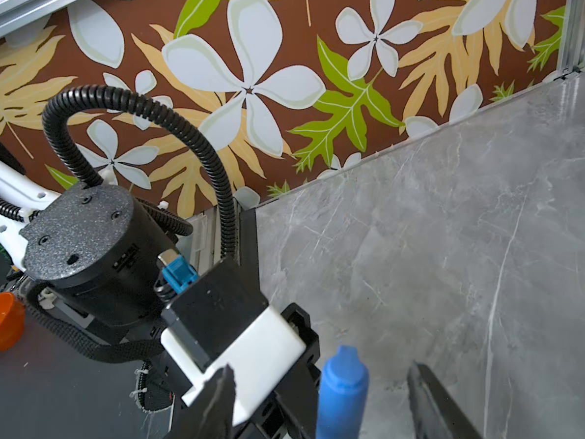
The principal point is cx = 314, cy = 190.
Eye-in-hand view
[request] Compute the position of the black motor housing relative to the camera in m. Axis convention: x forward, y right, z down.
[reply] (0.165, -0.110, 0.022)
